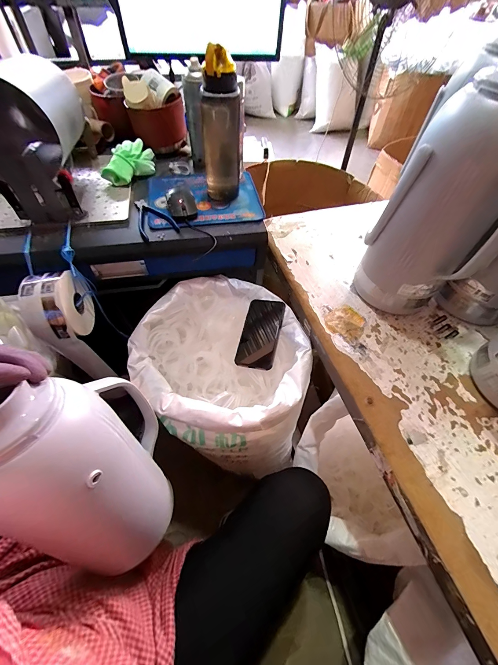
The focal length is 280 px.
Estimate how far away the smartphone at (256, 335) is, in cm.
63.2
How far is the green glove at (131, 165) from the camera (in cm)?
68.4
